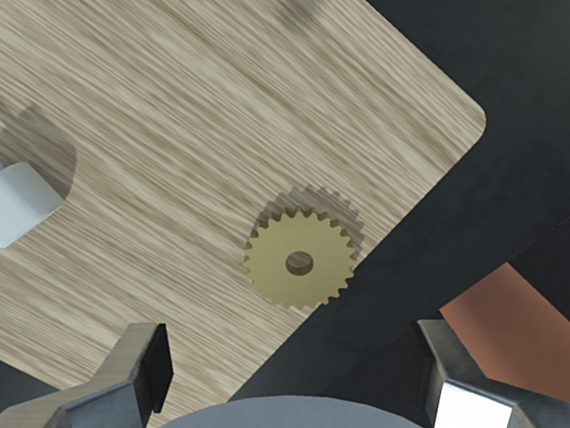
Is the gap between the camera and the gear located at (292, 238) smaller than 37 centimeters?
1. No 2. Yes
2
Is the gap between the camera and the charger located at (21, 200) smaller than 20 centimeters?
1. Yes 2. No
1
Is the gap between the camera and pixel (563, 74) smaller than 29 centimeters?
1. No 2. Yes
2
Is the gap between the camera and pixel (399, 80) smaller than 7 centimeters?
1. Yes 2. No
2
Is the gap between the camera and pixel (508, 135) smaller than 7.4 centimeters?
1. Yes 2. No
2
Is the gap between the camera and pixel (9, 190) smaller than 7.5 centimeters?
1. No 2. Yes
1
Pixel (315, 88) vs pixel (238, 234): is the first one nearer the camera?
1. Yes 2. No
1
